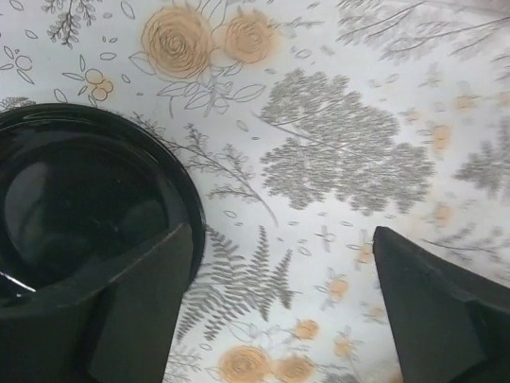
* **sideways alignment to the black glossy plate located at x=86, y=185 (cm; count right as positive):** -12.1
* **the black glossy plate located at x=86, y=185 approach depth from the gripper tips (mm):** 64
